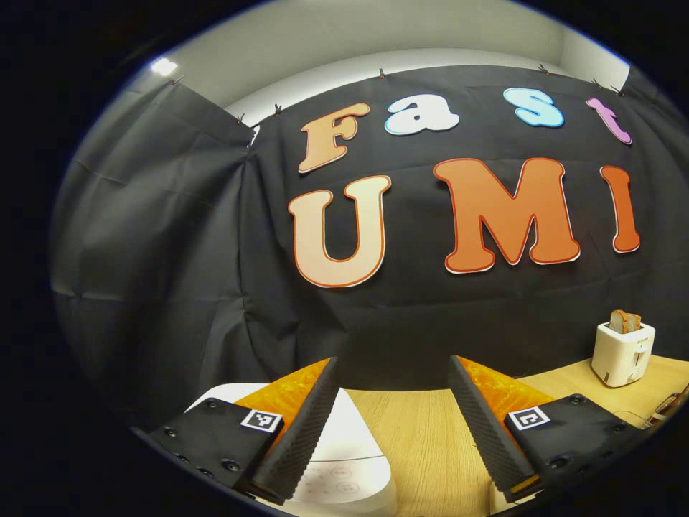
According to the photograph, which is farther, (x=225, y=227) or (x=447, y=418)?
(x=225, y=227)

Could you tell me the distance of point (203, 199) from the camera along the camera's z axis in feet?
2.49

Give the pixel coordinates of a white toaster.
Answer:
(622, 351)

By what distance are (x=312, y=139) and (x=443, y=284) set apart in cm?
77.1

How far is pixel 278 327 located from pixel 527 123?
1.12 metres

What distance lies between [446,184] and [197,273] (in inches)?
32.56

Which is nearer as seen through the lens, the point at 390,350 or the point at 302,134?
the point at 390,350

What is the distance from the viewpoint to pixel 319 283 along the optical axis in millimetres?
644

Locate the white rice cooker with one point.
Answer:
[344,449]

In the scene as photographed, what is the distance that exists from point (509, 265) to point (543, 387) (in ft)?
1.43

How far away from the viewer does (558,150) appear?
353 mm

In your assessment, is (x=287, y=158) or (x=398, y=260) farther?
(x=287, y=158)

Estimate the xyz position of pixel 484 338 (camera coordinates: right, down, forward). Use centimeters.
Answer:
(34.7, 23.5, 47.0)

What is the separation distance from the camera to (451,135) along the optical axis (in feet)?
1.68

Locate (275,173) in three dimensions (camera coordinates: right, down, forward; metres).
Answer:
(-0.301, -0.393, 0.868)

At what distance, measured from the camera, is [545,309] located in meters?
0.40

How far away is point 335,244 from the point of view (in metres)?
0.64

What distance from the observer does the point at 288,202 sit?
78.1 centimetres

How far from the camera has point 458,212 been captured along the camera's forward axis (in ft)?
1.55
